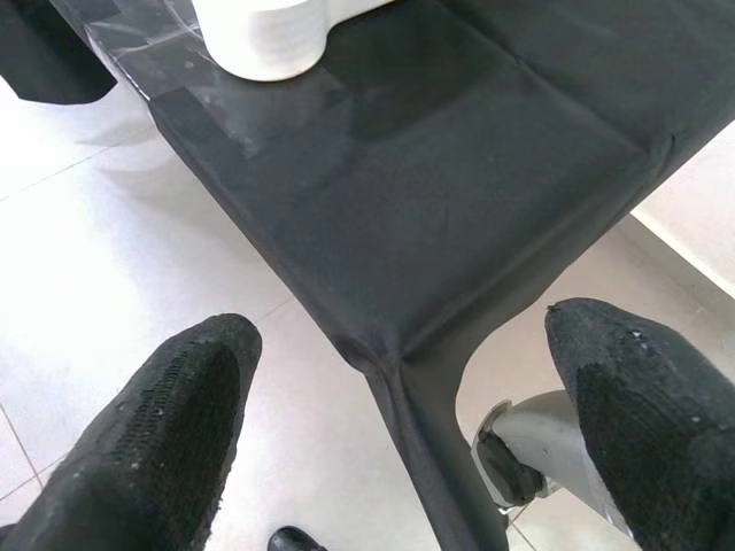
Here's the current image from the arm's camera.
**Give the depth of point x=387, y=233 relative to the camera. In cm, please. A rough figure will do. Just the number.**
22

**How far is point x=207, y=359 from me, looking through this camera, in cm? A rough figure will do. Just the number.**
8

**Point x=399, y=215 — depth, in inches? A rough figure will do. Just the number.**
9

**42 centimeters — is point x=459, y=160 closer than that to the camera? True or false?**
True.

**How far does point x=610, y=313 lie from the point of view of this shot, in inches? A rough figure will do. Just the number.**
3

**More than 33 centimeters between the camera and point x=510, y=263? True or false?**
False.

